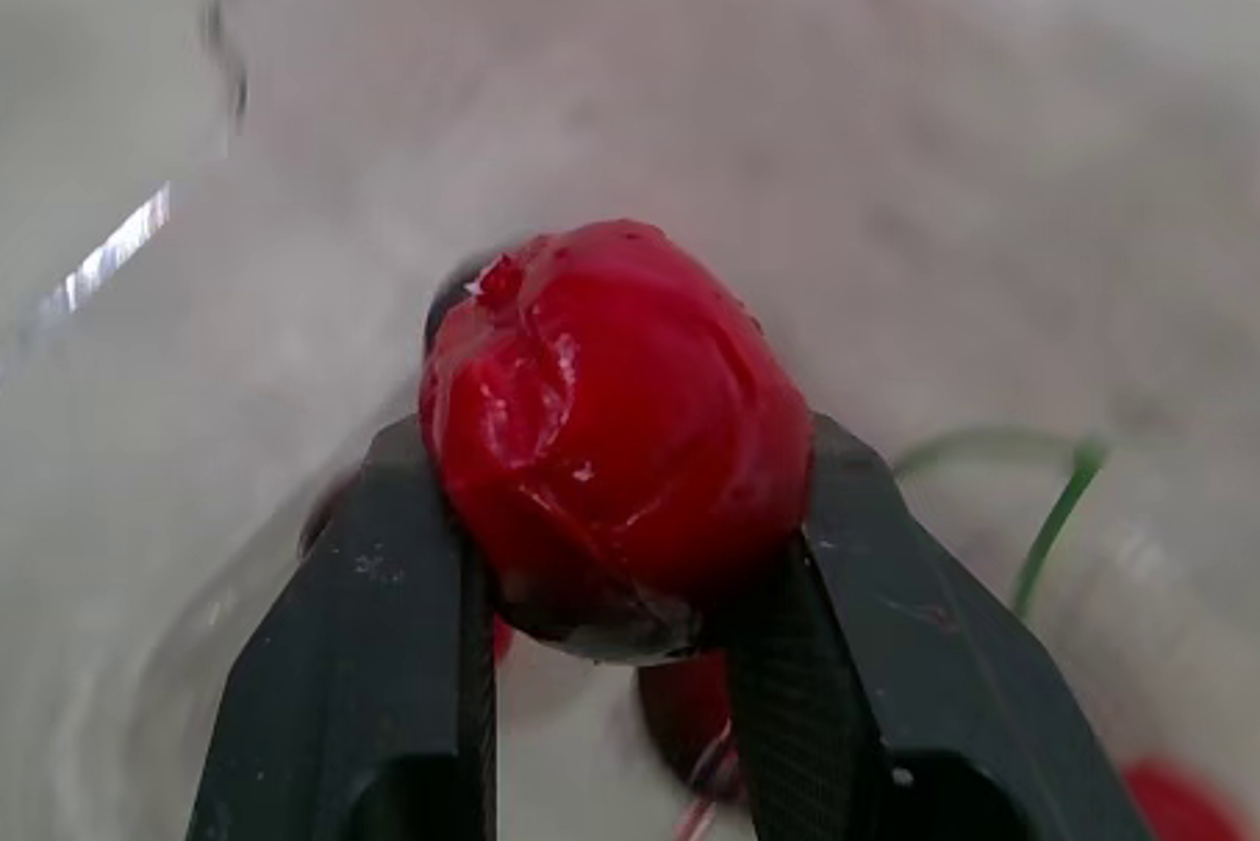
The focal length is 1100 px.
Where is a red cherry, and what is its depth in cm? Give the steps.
Position in the image: (614, 420)
Edges: (459, 513), (779, 367)
Apparent span = √((779 − 459)² + (513 − 367)²) = 352 px
Actual span ≈ 2.4 cm
Distance = focal length × actual span / apparent span = 1100 × 2.4 / 352 = 7.5 cm
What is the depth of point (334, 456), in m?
0.169
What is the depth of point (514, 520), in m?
0.070
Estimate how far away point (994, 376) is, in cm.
14.7
